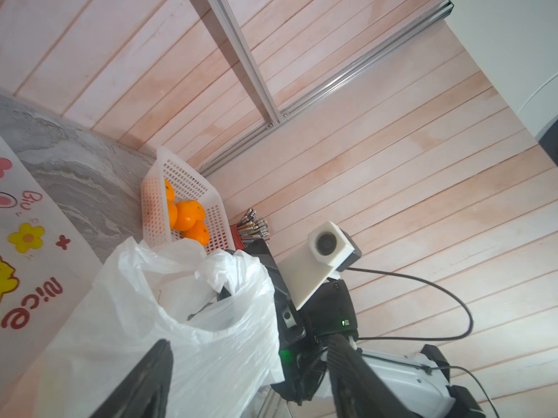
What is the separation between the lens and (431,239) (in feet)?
2.392

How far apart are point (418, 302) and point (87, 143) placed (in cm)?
92.4

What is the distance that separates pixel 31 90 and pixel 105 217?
0.823 ft

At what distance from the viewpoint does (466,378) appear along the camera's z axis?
0.683 m

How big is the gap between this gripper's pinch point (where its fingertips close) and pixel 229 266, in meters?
0.073

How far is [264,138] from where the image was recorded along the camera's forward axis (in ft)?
2.801

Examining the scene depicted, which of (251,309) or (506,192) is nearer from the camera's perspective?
(251,309)

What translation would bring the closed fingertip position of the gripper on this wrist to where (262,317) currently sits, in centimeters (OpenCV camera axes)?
(-0.1, 1.9, 6.8)

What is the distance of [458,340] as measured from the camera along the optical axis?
0.694m

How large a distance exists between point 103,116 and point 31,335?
43.7 cm

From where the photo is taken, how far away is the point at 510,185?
0.707 meters

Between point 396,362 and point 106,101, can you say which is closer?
point 396,362

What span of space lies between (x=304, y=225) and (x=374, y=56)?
0.542 meters

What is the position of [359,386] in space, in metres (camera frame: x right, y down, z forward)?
(0.022, 0.048, 0.069)

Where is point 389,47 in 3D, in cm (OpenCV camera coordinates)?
(33.3, -46.7, 78.0)

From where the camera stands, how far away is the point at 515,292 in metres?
0.682

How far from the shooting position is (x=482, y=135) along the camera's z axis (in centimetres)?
73.0

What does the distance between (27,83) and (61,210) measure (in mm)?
235

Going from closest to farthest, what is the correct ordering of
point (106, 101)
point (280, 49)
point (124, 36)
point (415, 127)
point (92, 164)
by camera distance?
1. point (124, 36)
2. point (92, 164)
3. point (106, 101)
4. point (280, 49)
5. point (415, 127)

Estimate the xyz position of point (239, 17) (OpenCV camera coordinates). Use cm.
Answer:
(-8.7, -37.6, 49.3)

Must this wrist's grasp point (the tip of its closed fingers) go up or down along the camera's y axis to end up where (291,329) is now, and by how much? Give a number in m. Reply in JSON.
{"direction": "down", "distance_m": 0.051}

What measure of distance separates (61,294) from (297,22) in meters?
0.691

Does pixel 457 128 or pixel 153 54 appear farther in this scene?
pixel 457 128

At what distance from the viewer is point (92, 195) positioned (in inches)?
16.04

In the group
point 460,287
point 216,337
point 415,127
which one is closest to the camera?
point 216,337

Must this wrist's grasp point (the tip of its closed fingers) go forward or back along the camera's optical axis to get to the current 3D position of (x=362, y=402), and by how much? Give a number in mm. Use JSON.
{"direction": "back", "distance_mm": 26}

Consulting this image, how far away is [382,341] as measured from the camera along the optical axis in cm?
72.9
